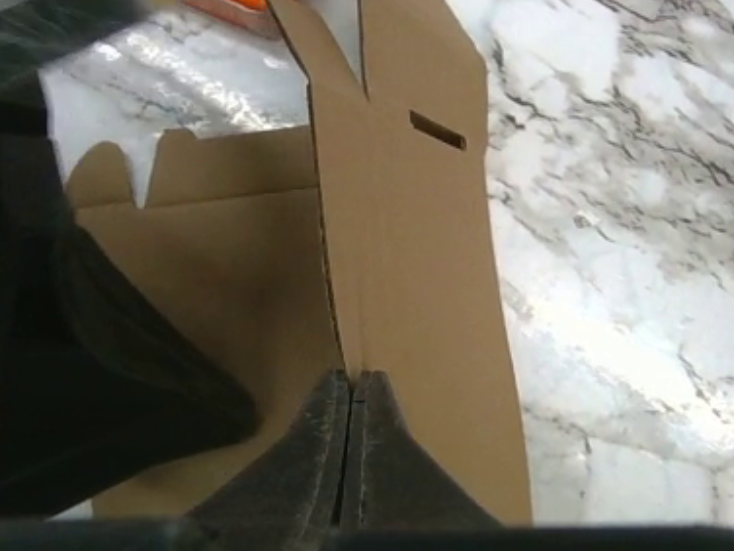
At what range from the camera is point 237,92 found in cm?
24.0

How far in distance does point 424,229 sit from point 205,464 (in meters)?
0.097

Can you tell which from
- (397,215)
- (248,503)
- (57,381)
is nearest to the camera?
(248,503)

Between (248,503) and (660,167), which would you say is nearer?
(248,503)

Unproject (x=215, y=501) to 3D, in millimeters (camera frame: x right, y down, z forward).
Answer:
(-17, 26, 88)

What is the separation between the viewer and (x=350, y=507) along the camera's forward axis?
8.5 centimetres

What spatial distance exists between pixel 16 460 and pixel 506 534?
0.157 m

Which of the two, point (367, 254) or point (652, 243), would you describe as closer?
point (367, 254)

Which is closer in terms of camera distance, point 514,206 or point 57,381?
point 57,381

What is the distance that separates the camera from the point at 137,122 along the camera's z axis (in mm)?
241

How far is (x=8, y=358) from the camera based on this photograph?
0.144 metres

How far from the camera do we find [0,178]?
0.119 m

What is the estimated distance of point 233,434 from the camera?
0.699 feet

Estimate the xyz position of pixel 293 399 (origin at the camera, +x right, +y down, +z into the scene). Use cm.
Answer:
(-2.2, 3.8, 23.2)

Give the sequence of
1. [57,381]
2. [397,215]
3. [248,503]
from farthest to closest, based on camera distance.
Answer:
[397,215] > [57,381] > [248,503]

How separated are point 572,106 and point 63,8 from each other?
0.591ft

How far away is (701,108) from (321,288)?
5.16 inches

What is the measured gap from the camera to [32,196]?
0.398 feet

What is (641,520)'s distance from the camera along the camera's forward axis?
230 mm

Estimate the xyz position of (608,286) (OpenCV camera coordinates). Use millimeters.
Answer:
(74, 3, 234)

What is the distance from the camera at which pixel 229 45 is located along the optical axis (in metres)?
0.241

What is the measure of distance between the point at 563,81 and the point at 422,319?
0.319 feet
